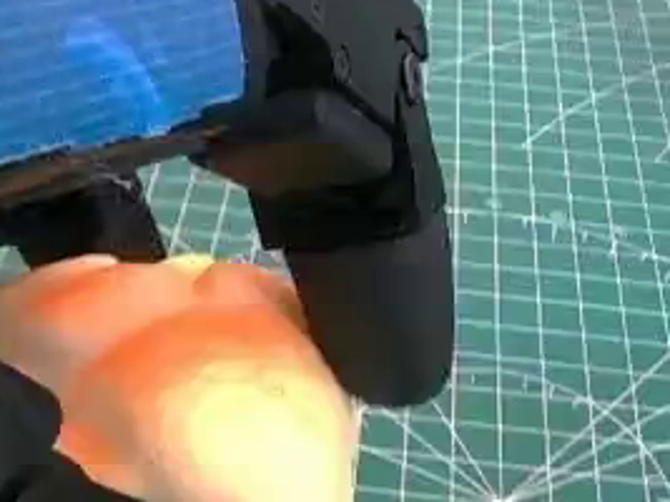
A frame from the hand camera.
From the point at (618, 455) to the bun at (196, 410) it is 11 cm.
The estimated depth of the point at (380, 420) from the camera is 20 cm.
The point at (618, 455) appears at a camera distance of 20 cm.
